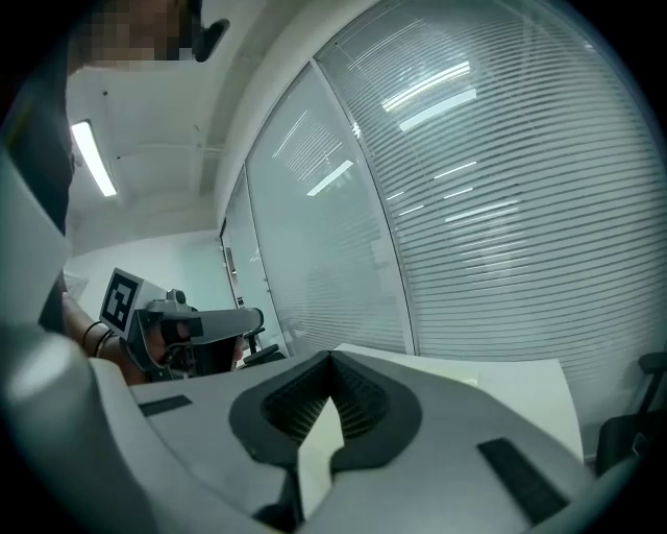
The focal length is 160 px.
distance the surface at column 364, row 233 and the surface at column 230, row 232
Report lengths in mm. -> 1994
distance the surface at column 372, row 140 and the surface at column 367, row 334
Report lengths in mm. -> 724
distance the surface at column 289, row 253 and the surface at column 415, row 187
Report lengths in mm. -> 727
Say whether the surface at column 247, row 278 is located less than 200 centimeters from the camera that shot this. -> Yes.
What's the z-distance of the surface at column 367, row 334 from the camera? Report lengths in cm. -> 61
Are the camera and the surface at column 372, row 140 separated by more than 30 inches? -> No.
